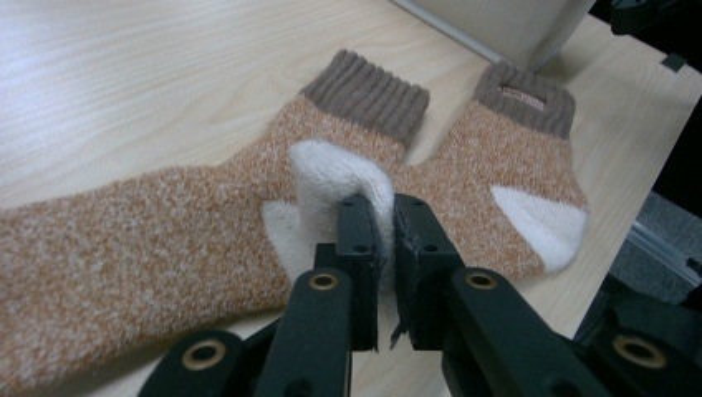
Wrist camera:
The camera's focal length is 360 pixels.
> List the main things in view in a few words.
Socks, table, black gripper, pale box-like object
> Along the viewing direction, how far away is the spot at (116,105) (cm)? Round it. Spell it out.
twenty-three centimetres
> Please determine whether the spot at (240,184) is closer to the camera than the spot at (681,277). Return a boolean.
true
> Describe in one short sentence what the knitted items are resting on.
The socks are lying on a pale wood-grain table.
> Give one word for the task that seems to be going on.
Folding
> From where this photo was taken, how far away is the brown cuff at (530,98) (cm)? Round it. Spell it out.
thirty centimetres
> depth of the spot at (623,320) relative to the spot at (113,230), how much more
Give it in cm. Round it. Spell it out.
sixteen centimetres
